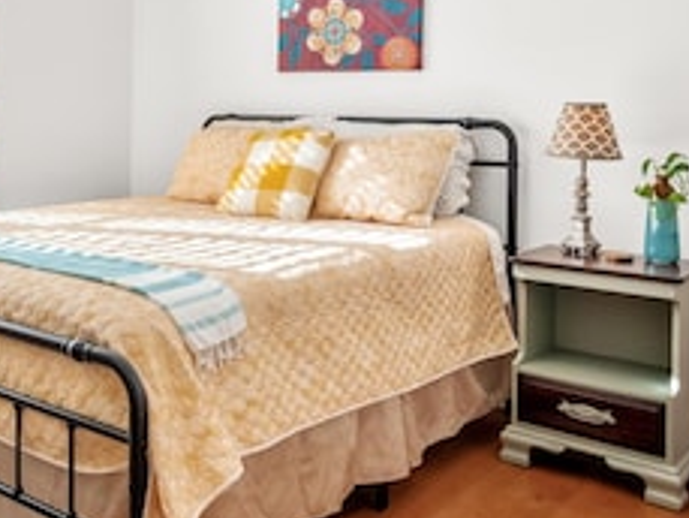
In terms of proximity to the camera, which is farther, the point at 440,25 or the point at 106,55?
the point at 106,55

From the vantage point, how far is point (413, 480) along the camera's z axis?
10.7 ft

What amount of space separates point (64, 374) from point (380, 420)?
3.52 ft

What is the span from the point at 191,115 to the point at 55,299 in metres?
2.55

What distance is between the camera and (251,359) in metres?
2.39

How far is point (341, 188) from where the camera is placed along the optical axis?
3653 millimetres

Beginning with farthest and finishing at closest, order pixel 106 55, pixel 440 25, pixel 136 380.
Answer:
pixel 106 55, pixel 440 25, pixel 136 380

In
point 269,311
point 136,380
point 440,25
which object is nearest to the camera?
point 136,380

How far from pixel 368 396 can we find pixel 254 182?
3.86ft

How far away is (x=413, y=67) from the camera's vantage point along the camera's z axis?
3989 mm

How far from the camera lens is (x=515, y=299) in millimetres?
3428

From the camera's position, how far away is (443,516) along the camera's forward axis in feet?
9.84

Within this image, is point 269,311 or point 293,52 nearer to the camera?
point 269,311

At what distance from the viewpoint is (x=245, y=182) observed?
3.72 meters

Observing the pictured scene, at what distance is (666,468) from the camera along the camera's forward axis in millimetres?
3152

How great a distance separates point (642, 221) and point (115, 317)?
2.12 metres

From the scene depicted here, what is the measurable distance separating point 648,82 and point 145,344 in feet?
7.15

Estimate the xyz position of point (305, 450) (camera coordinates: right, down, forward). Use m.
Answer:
(-0.12, 0.49, 2.67)

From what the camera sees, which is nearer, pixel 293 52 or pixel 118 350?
pixel 118 350

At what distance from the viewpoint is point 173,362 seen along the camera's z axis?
2145mm

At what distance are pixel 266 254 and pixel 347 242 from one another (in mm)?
360

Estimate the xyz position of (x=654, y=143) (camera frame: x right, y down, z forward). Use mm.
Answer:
(1015, -407, 3563)

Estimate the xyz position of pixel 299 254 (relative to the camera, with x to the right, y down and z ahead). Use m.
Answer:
(-0.14, -0.02, 2.83)
